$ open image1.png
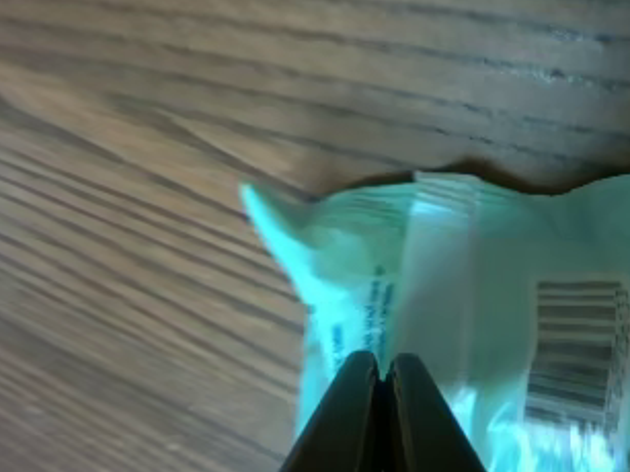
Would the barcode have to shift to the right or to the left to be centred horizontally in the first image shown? left
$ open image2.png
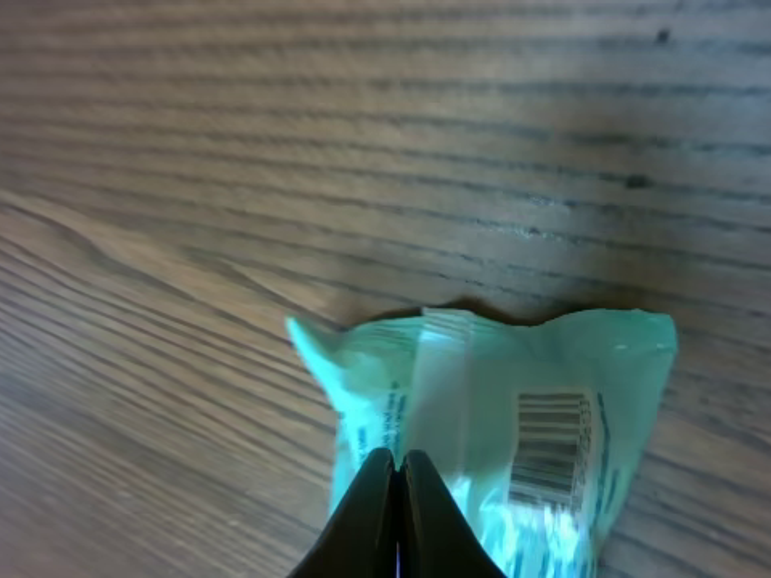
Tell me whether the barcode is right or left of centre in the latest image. right
